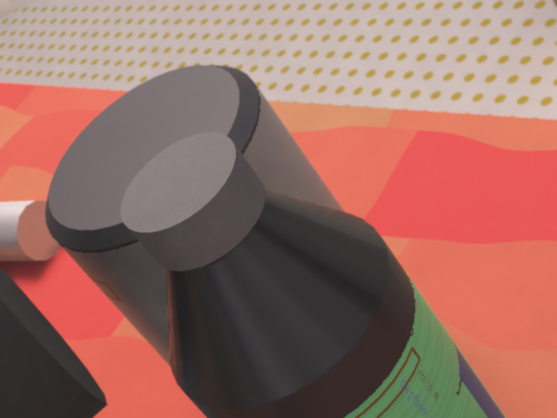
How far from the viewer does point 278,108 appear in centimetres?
56.6

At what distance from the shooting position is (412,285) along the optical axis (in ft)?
1.029

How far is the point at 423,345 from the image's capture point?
0.306m

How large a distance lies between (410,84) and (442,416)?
1564 millimetres

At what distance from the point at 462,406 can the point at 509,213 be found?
13.8 centimetres

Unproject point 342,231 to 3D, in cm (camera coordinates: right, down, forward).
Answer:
(1.5, 0.5, 30.0)

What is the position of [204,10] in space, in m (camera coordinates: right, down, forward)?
(-0.133, -0.359, 2.344)

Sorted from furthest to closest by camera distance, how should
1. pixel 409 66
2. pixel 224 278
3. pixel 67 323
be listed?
pixel 409 66 → pixel 67 323 → pixel 224 278

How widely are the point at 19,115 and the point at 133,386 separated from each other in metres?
0.254

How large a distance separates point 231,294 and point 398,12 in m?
1.757

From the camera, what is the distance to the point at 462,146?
18.98 inches

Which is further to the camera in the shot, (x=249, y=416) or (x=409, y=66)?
(x=409, y=66)

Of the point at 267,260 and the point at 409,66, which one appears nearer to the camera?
the point at 267,260

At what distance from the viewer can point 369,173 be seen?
50.0cm

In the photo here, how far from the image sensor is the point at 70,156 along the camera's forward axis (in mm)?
394

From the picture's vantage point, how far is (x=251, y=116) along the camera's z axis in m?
0.362

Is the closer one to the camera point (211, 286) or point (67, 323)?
point (211, 286)

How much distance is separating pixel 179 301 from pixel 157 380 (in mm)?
191

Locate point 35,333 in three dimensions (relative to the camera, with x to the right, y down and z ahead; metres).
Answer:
(-0.060, 0.031, 0.320)

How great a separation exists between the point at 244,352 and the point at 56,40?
7.770ft

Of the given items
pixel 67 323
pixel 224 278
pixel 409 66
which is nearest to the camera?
pixel 224 278

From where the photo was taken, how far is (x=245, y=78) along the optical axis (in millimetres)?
377

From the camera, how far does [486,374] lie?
0.399 meters
